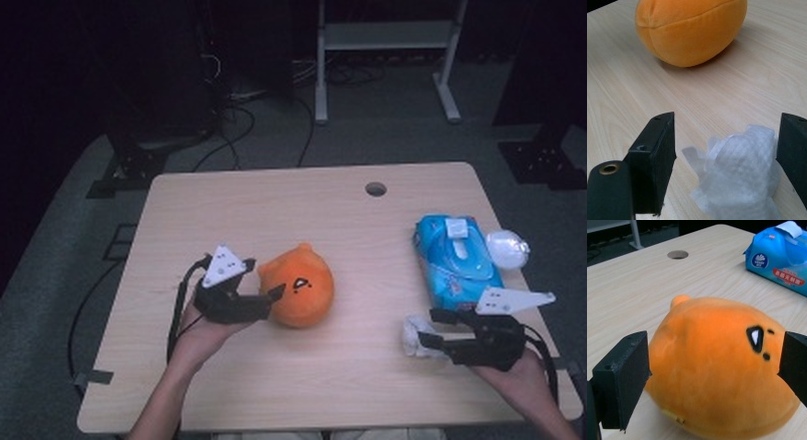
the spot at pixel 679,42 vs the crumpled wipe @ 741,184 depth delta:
132mm
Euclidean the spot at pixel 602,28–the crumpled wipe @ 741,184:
444mm
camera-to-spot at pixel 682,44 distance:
242mm
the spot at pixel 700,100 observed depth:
246mm
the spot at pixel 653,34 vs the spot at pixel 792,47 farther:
the spot at pixel 792,47
